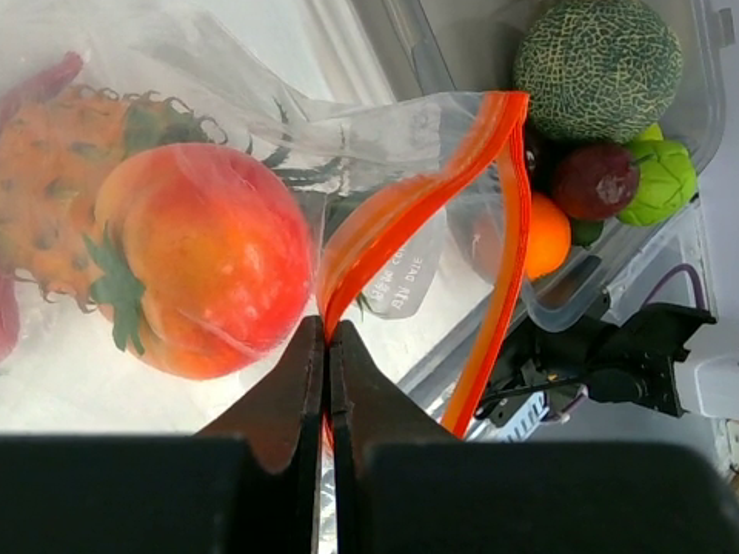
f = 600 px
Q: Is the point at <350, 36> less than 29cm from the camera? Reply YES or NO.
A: NO
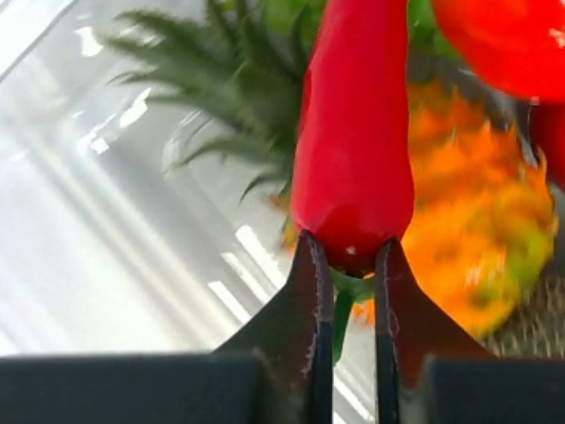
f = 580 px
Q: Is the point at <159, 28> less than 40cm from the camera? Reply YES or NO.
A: YES
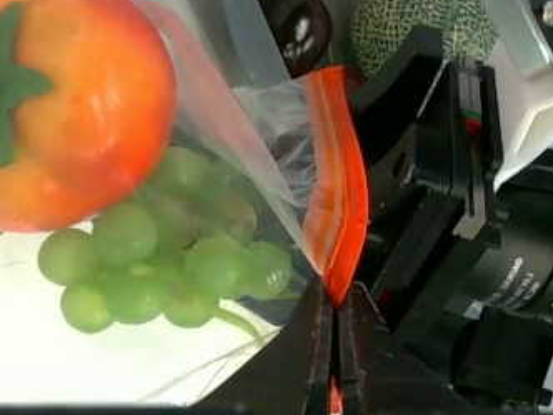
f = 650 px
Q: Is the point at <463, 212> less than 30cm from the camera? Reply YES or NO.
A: YES
